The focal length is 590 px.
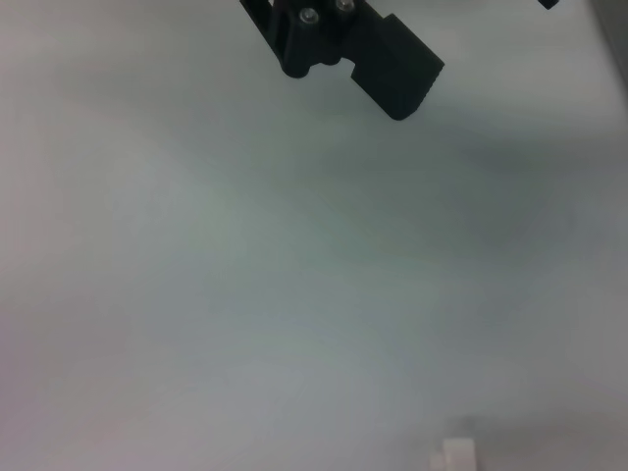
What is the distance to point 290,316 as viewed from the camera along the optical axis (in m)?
0.222

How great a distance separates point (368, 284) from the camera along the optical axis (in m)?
0.228

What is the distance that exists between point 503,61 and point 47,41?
0.216 m

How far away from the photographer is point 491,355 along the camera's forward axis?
0.706 feet

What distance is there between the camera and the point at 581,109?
266mm

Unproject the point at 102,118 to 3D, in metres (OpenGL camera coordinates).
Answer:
(-0.096, 0.053, -0.265)

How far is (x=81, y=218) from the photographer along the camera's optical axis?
24.2 cm

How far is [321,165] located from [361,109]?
0.115ft

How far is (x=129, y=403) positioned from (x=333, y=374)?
0.235 feet

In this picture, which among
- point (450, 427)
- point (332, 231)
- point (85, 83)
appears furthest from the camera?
point (85, 83)

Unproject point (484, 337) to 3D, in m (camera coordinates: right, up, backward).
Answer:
(0.060, -0.036, -0.218)

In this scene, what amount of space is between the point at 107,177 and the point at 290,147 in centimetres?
7.8

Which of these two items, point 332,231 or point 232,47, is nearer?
point 332,231

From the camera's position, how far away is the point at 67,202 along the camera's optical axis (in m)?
0.246

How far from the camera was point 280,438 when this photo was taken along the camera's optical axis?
20.2 cm

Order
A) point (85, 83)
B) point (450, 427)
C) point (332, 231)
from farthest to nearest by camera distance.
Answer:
1. point (85, 83)
2. point (332, 231)
3. point (450, 427)

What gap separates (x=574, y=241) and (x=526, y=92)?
76mm

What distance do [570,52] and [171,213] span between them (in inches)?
7.78

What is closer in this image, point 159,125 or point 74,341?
point 74,341

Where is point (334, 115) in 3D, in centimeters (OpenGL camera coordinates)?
(0.6, 5.5, -26.6)

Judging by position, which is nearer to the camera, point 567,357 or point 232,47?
point 567,357

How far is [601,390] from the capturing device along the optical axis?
209mm

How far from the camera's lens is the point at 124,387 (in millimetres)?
211
